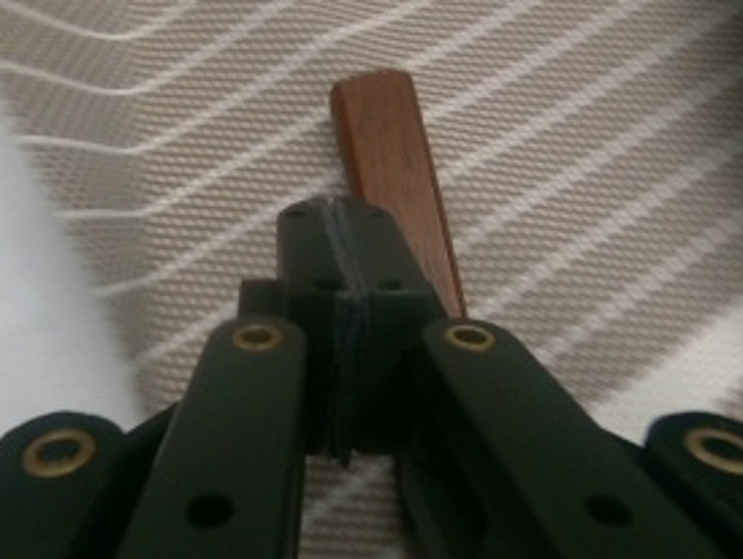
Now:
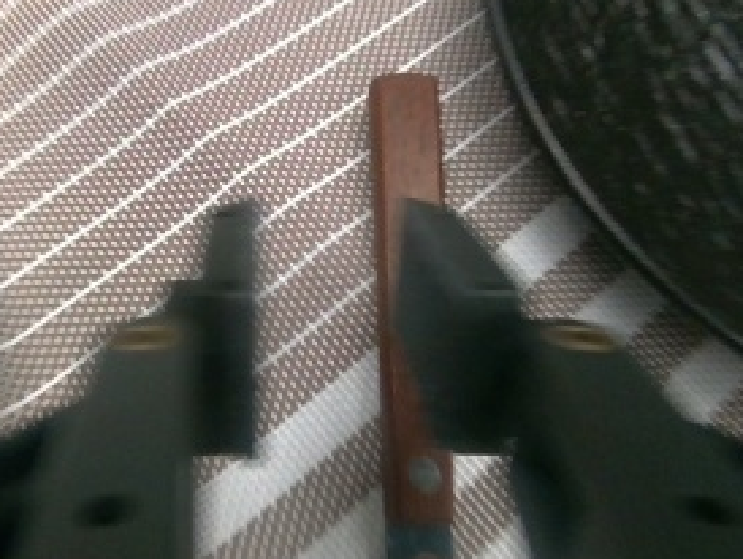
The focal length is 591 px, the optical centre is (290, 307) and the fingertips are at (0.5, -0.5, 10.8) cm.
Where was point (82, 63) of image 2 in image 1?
[270, 15]
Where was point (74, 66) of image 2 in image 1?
[260, 17]
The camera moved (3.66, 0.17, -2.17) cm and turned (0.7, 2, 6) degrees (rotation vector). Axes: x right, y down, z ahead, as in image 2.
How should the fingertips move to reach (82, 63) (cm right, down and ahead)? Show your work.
Match in image 1: (270, 15)
Lens distortion: small
Corrected for the turn = (270, 15) rotated by (-0.7, -2, -6) degrees = (220, 28)
Shift in x = 220 - 82 = 138 px
Pixels from centre = 220 - 290 = -70 px
Depth = (focal length * move right - pixels from centre * move ahead) / shift = (591 * 3.66 - (-70) * (-2.17)) / 138 = (2163.06 - 151.9) / 138 = 2011.16 / 138 = 14.6 cm
Right of the camera = (x - centre x) * depth / focal length = (82 - 290) * 14.6 / 591 = -5.1 cm
Down from the camera = (y - centre y) * depth / focal length = (63 - 307) * 14.6 / 591 = -6.0 cm
Offset = (right, down, depth) - fingertips = (-5.1, -6.0, 14.6) - (0.5, -0.5, 10.8) = (-5.6, -5.5, 3.8) cm
Between the fingers? no
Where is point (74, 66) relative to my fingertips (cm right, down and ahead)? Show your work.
Match in image 1: (260, 17)
Lens distortion: small
Corrected for the turn = (260, 17) rotated by (-0.7, -2, -6) degrees = (210, 31)
Shift in x = 210 - 74 = 136 px
Pixels from centre = 210 - 290 = -80 px
Depth = (focal length * move right - pixels from centre * move ahead) / shift = (591 * 3.66 - (-80) * (-2.17)) / 136 = (2163.06 - 173.6) / 136 = 1989.46 / 136 = 14.6 cm
Right of the camera = (x - centre x) * depth / focal length = (74 - 290) * 14.6 / 591 = -5.3 cm
Down from the camera = (y - centre y) * depth / focal length = (66 - 307) * 14.6 / 591 = -6.0 cm
Offset = (right, down, depth) - fingertips = (-5.3, -6.0, 14.6) - (0.5, -0.5, 10.8) = (-5.8, -5.5, 3.8) cm
Between the fingers? no
